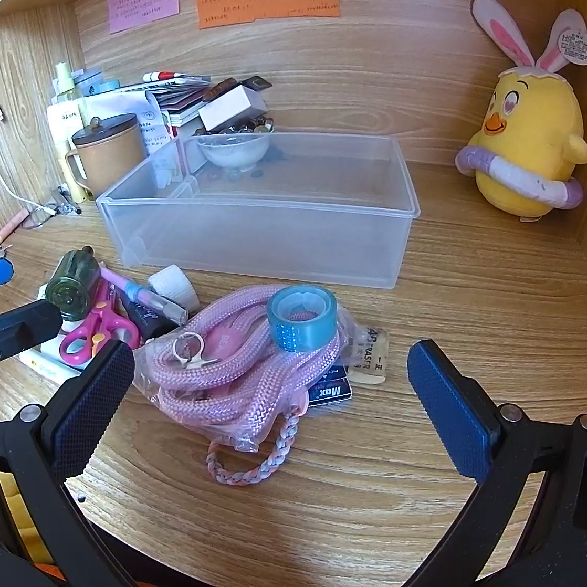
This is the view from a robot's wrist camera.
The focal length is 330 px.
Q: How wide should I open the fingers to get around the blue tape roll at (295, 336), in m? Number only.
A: 0.036
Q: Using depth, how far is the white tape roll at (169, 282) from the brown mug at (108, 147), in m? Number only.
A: 0.217
